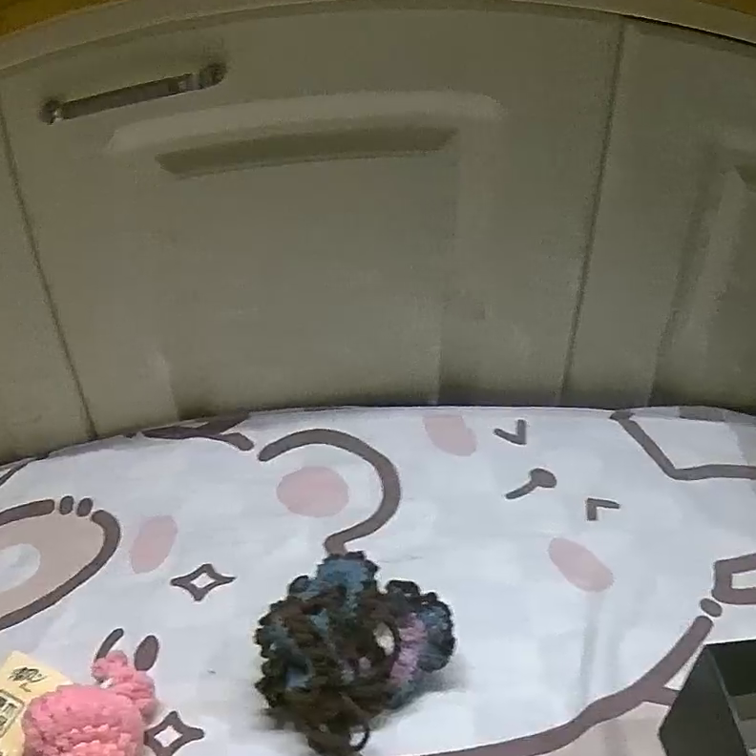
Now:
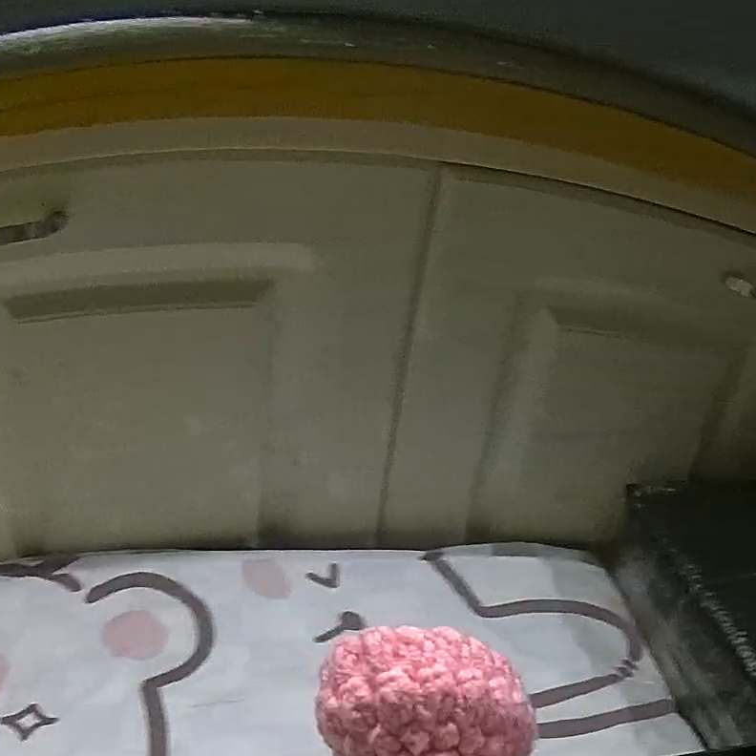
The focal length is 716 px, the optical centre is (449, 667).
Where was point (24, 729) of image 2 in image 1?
[197, 590]
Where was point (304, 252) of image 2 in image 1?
[484, 102]
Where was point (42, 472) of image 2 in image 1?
[206, 332]
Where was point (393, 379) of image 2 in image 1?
[581, 233]
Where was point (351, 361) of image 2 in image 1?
[537, 213]
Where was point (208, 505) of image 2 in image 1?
[386, 361]
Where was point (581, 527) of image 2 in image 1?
out of view
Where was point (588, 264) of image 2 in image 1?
out of view
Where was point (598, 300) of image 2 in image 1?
out of view
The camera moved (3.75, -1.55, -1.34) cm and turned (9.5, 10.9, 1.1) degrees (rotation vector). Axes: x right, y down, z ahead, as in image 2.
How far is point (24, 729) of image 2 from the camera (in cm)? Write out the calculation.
Match in image 1: (197, 590)
Lens distortion: too large to triangulate
Estimated depth ≈ 37.1 cm
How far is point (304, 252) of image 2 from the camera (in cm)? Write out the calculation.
Match in image 1: (484, 102)
Lens distortion: too large to triangulate
Estimated depth ≈ 36.5 cm
